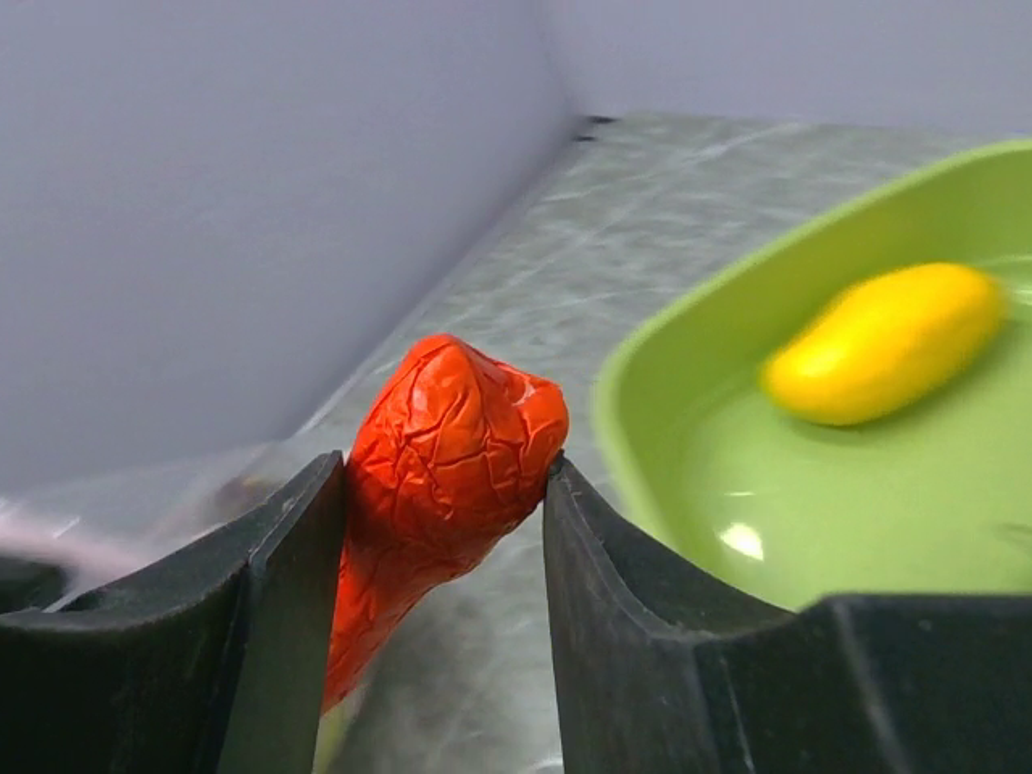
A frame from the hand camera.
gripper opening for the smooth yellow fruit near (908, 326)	0.065 m
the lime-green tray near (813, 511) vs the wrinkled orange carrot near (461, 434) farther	the lime-green tray
